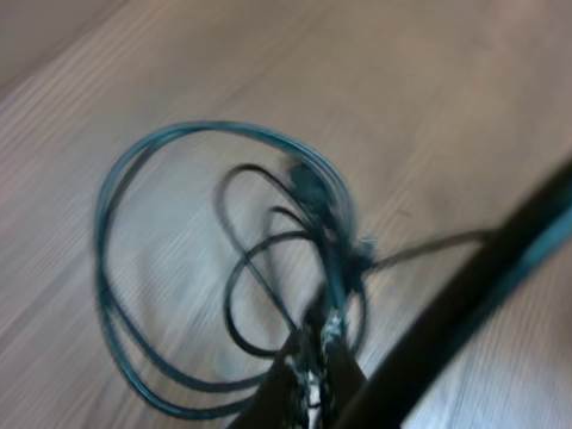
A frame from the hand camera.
| sensor-to-spot at pixel <460, 143> distance | 0.48 metres. |
| sensor-to-spot at pixel <468, 41> distance | 0.53 metres. |
| sensor-to-spot at pixel <495, 145> distance | 0.48 metres. |
| sensor-to-spot at pixel <281, 396> distance | 0.06 metres. |
